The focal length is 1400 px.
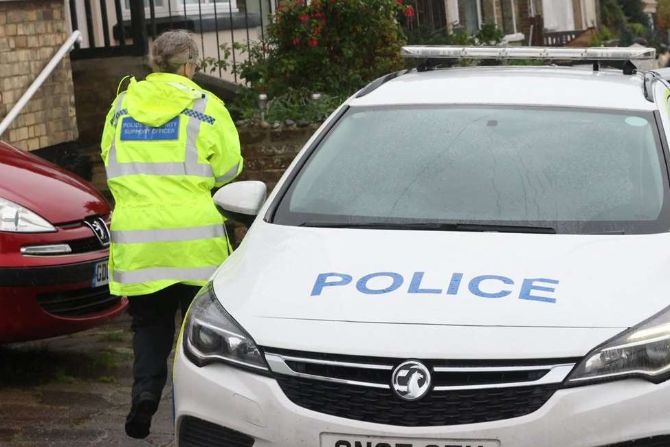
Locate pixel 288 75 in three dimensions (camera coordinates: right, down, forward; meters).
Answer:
(-0.45, -1.45, 13.74)

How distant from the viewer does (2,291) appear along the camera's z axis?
274 inches

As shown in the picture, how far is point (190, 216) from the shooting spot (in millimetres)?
5948

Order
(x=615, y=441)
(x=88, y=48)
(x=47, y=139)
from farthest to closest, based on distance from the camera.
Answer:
1. (x=88, y=48)
2. (x=47, y=139)
3. (x=615, y=441)

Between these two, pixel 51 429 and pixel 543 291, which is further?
pixel 51 429

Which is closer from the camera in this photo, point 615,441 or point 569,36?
point 615,441

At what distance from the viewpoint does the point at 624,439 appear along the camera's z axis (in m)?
4.30

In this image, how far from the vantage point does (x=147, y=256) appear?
593 cm

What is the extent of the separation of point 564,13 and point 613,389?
50.5 m

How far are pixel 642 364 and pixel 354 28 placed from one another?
959 cm

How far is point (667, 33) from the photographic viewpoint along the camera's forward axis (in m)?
59.5

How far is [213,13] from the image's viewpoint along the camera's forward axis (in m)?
17.7

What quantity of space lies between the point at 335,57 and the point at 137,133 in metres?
7.94

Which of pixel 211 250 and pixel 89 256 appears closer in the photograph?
pixel 211 250

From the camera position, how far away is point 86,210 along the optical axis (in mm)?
7522

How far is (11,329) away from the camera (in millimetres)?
7015

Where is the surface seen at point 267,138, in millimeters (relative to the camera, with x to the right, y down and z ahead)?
(-599, -755, 12412)

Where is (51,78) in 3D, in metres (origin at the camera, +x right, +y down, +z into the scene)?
(-2.71, -1.39, 13.40)

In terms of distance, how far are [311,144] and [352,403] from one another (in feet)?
5.86

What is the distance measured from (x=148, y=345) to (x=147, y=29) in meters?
10.4

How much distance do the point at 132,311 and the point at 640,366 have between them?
2.54 metres

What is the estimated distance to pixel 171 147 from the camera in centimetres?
597

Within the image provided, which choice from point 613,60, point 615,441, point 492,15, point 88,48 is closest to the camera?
point 615,441
